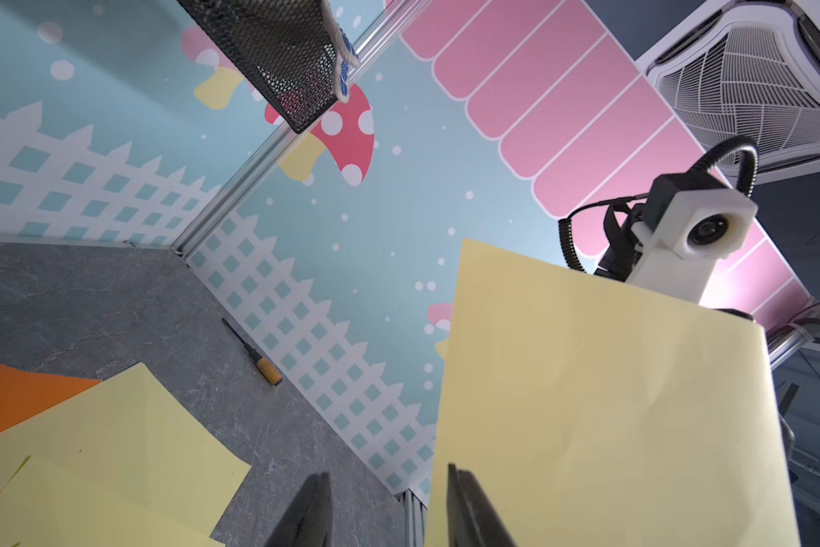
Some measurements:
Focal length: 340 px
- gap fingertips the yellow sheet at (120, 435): 38.8 centimeters
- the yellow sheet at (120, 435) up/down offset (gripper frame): down 19.2 centimeters
